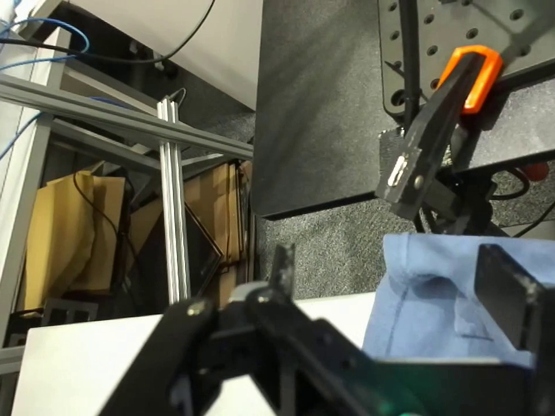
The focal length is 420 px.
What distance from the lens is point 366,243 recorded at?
1.208 metres

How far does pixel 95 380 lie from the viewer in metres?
0.484

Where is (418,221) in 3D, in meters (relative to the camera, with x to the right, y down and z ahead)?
(0.102, 0.009, 0.299)

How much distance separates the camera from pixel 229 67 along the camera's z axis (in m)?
1.571

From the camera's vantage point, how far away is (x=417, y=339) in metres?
0.250

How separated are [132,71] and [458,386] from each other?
9.634ft

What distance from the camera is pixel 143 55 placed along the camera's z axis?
2594 millimetres

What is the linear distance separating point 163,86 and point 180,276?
1.604 metres

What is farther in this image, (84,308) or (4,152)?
(84,308)

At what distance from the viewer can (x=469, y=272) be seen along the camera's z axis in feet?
0.712

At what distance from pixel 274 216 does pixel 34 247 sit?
6.427ft

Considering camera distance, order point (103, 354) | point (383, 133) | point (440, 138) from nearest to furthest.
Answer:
point (440, 138)
point (383, 133)
point (103, 354)

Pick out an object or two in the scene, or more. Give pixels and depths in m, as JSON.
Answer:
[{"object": "cloth", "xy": [424, 324], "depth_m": 0.250}, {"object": "orange handle", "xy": [481, 81], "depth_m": 0.241}]

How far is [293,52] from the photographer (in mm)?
405

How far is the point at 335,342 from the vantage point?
92 millimetres

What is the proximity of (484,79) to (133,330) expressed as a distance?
40.8 centimetres

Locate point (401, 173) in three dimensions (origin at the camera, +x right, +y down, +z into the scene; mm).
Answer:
(70, -19, 235)

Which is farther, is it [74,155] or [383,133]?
[74,155]
